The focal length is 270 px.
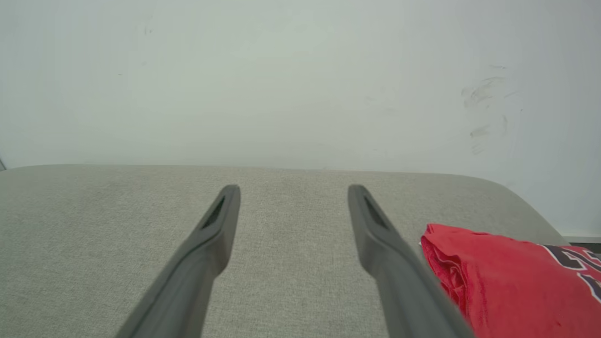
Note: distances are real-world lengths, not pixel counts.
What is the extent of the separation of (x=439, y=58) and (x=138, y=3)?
66.5cm

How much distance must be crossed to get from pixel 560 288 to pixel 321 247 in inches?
9.15

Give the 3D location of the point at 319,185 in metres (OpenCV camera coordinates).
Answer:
(0.033, 0.028, 0.469)

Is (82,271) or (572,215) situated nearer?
(82,271)

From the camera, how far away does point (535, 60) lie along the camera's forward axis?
0.572 meters

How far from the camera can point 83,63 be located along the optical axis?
0.647 m

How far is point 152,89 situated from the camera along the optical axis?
2.171ft

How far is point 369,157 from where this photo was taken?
2.300ft

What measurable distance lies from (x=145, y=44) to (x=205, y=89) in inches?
6.47

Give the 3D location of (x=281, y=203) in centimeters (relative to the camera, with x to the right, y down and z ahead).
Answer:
(-3.0, 5.2, 41.5)

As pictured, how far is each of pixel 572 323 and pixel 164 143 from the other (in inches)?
31.89

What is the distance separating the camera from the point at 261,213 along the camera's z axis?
39.0 cm

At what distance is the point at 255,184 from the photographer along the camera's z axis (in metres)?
0.471

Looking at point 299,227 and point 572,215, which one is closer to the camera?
point 299,227

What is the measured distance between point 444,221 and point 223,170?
15.40 inches

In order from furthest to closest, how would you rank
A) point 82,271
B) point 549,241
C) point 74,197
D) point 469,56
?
point 469,56
point 74,197
point 549,241
point 82,271

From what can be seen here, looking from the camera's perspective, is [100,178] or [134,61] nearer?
[100,178]

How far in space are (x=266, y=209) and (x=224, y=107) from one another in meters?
0.369

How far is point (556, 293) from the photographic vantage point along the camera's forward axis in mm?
241

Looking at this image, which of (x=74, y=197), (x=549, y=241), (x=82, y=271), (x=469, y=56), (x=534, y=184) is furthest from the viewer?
(x=534, y=184)

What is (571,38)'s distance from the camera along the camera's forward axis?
54.7 cm

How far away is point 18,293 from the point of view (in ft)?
0.878

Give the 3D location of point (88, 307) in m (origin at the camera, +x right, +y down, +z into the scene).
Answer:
(-0.216, 0.141, 0.257)
